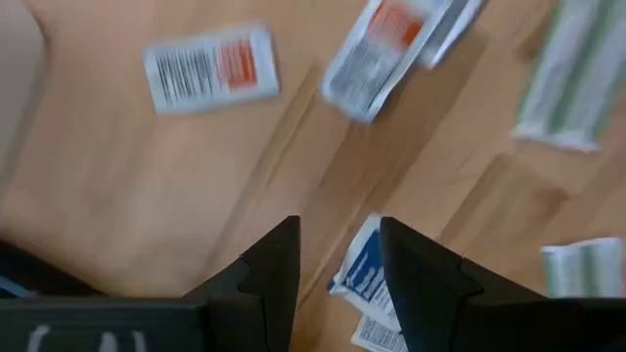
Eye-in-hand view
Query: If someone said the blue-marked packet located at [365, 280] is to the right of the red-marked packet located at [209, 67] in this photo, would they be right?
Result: yes
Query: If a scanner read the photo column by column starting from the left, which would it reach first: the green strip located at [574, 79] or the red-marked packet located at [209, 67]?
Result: the red-marked packet
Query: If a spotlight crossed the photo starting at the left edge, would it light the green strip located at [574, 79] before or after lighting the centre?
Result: after
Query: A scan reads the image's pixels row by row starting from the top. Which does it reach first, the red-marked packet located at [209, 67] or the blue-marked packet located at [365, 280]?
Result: the red-marked packet
